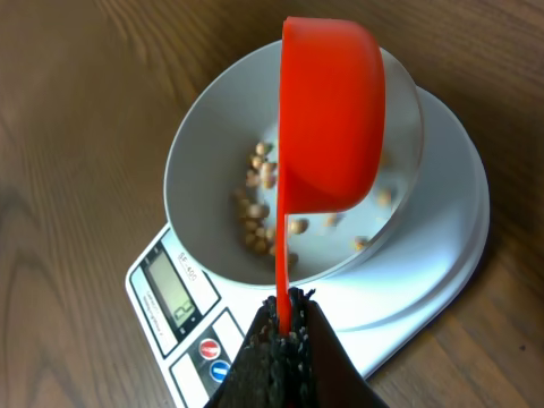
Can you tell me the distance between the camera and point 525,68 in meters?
0.208

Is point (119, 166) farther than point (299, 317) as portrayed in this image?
Yes

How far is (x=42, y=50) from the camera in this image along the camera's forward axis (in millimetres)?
511

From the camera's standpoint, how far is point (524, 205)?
18.3 centimetres

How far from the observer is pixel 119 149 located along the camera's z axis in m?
0.349

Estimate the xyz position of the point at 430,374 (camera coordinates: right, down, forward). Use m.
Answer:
(0.076, 0.082, 0.175)

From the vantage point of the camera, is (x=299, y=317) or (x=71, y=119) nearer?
(x=299, y=317)

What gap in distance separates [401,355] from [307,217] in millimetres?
84

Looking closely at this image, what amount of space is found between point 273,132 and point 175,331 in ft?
0.444

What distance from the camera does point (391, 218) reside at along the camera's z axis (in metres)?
0.125

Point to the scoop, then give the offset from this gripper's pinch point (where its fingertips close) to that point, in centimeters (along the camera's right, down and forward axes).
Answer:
(328, 115), offset (1.4, -6.0, 0.9)

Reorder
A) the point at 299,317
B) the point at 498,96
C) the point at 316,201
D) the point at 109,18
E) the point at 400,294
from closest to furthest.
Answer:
the point at 299,317
the point at 316,201
the point at 400,294
the point at 498,96
the point at 109,18

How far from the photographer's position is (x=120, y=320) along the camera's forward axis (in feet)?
0.892

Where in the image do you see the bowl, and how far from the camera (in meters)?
(214, 135), 0.199 meters

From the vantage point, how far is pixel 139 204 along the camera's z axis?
30.8 cm

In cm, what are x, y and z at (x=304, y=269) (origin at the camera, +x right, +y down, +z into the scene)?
(1.5, 3.1, 17.4)

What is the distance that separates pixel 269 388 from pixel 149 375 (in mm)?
216

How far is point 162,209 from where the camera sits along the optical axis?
295mm

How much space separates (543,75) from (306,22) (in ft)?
0.540
